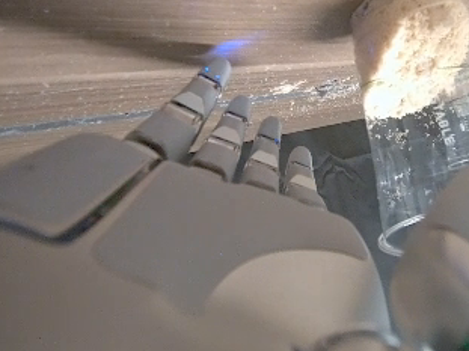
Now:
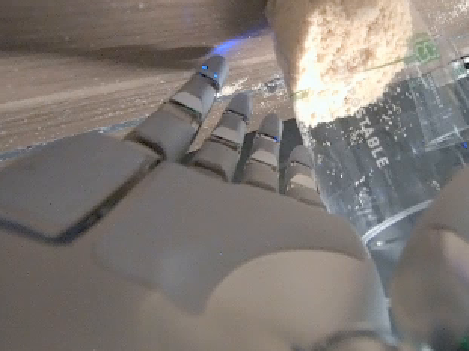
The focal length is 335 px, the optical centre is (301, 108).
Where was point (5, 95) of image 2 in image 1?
[148, 64]
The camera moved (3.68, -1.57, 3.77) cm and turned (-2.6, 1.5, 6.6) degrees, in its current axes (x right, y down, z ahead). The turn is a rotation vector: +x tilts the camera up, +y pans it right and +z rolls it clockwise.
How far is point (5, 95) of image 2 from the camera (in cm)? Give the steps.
Same point in image 1: (148, 64)
Lens distortion: small
Without the rotation = (148, 64) rotated by (2.6, -1.5, -6.6) degrees = (131, 67)
Shift in x = 131 - 5 = 126 px
Pixels from centre = 131 - 301 = -170 px
Depth = (focal length * move right - pixels from centre * move ahead) / shift = (335 * 3.68 - (-170) * 3.77) / 126 = (1232.8 - (-640.9)) / 126 = 1873.7 / 126 = 14.9 cm
